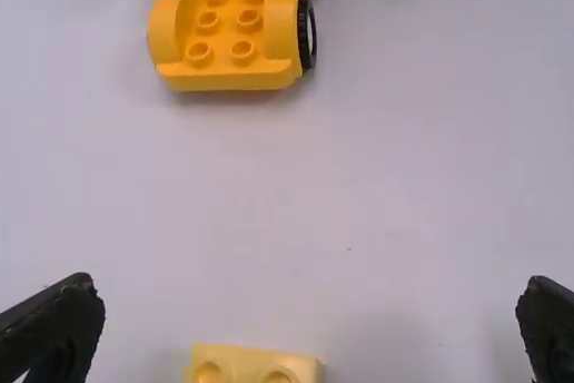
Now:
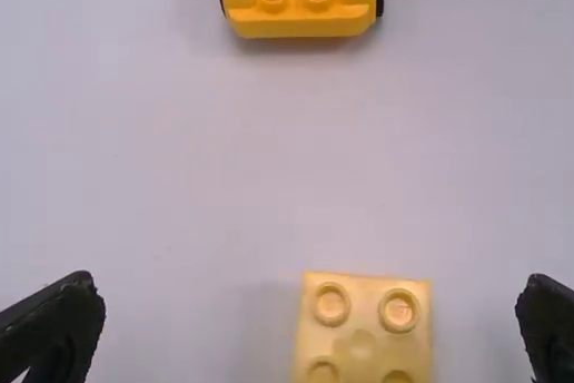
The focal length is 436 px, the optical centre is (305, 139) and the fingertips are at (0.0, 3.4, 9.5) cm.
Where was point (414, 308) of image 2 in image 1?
out of view
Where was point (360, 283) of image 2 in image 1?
[245, 359]
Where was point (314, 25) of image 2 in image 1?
[238, 79]
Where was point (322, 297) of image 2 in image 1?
[203, 374]
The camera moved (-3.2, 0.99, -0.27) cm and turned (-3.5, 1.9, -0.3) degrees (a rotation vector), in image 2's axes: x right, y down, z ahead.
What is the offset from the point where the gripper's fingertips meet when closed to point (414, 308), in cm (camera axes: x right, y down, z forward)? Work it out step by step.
In image 1: out of view, so can't triangulate
Depth ≈ 10.4 cm
Right of the camera = (x − centre x) × depth ÷ focal length = (414 − 305) × 10.4 ÷ 436 = 2.6 cm
Down from the camera = (y − centre y) × depth ÷ focal length = (308 − 139) × 10.4 ÷ 436 = 4.0 cm
From the fingertips = (right, down, depth) − fingertips = (2.6, 4.0, 10.4) − (0.0, 3.4, 9.5) = (2.6, 0.6, 0.9) cm
Between the fingers? maybe
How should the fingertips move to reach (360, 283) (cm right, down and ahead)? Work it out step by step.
In image 1: (245, 359)
Lens distortion: small
With the camera's turn undone = (245, 359) rotated by (3.5, -1.9, 0.3) degrees = (231, 327)
Disparity in x = 231 − 360 = -129 px
Pixels from centre = 231 − 305 = -74 px
Depth = (focal length × move right − pixels from centre × move ahead) ÷ disparity = (436 × (-3.2) − (-74) × (-0.27)) ÷ (-129) = (-1395.2 − 19.98) ÷ (-129) = -1415.18 ÷ (-129) = 11.0 cm
Right of the camera = (x − centre x) × depth ÷ focal length = (360 − 305) × 11.0 ÷ 436 = 1.4 cm
Down from the camera = (y − centre y) × depth ÷ focal length = (283 − 139) × 11.0 ÷ 436 = 3.6 cm
From the fingertips = (right, down, depth) − fingertips = (1.4, 3.6, 11.0) − (0.0, 3.4, 9.5) = (1.4, 0.2, 1.5) cm
Between the fingers? maybe
